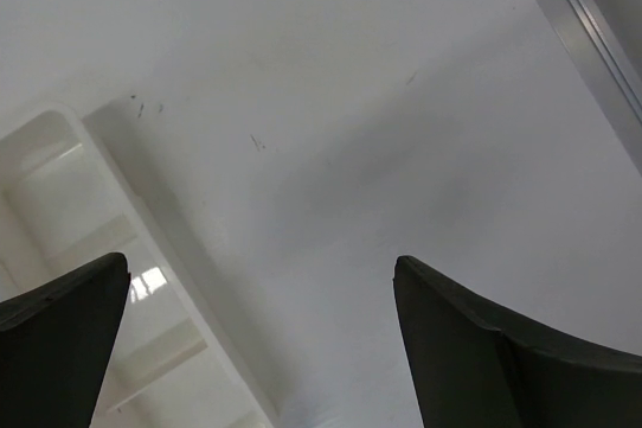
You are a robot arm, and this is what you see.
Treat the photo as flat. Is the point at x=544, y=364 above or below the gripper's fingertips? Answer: below
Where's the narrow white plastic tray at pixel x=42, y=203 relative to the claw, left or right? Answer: left
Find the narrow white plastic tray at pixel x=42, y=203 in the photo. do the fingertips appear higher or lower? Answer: lower
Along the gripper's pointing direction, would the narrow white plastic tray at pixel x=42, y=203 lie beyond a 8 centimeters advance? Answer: yes
